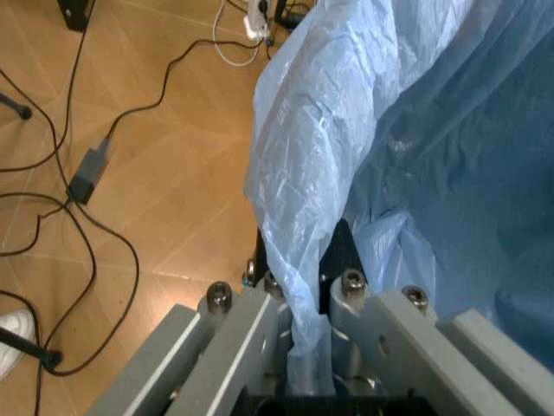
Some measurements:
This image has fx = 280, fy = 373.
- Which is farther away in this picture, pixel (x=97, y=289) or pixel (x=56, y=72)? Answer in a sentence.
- Pixel (x=56, y=72), it's more distant.
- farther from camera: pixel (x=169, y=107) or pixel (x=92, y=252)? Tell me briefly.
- Farther: pixel (x=169, y=107)
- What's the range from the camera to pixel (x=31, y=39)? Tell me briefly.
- Maybe 96.7 centimetres.
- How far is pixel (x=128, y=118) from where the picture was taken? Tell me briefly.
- 94.6 centimetres.
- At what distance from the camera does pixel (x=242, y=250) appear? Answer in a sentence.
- The camera is 88.5 centimetres from pixel (x=242, y=250).
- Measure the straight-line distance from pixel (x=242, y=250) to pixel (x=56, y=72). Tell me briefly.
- Roughly 78.1 centimetres in a straight line.
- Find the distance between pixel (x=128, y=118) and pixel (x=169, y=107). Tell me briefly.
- Around 13.6 centimetres, point to point.
